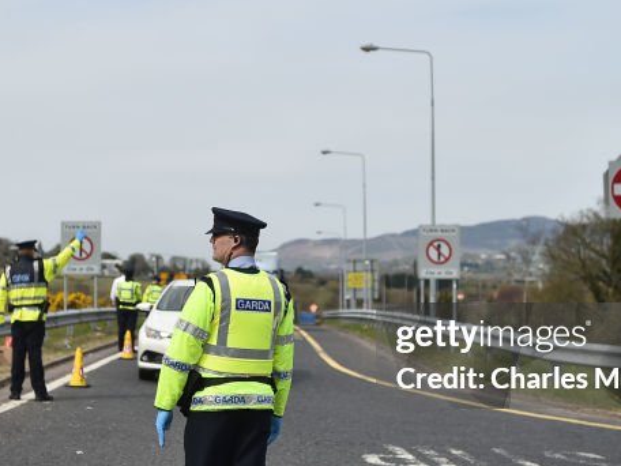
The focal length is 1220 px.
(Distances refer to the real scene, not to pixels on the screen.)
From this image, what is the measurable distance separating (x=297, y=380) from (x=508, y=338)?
358cm

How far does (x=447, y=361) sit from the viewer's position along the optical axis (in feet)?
82.8

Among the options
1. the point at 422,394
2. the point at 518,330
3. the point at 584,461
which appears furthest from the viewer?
the point at 518,330

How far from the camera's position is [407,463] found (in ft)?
36.1

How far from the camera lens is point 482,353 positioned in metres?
24.4

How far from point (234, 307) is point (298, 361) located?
20.1 m

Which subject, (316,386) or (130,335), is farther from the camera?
(130,335)

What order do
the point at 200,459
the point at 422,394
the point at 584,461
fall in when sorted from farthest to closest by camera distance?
the point at 422,394 > the point at 584,461 > the point at 200,459

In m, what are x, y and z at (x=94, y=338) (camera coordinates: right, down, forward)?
(-5.92, 2.90, 33.40)

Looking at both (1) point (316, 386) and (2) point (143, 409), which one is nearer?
(2) point (143, 409)

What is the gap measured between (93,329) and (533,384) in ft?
62.4

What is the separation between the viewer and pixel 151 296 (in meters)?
25.2

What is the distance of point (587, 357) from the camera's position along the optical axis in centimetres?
1749

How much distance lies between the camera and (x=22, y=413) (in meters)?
14.6

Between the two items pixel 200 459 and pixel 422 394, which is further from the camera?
pixel 422 394

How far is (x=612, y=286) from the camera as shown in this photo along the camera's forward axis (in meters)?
51.4

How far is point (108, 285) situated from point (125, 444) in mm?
60939

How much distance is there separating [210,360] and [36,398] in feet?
34.6

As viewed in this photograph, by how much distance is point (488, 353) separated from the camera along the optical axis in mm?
23997

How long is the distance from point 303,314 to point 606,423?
56.4 metres

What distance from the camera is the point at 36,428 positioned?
43.0ft

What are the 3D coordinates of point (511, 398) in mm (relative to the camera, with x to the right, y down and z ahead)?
(2879, 2378, 17892)

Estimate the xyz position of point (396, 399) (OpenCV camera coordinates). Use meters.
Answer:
(1.21, 2.35, 17.47)
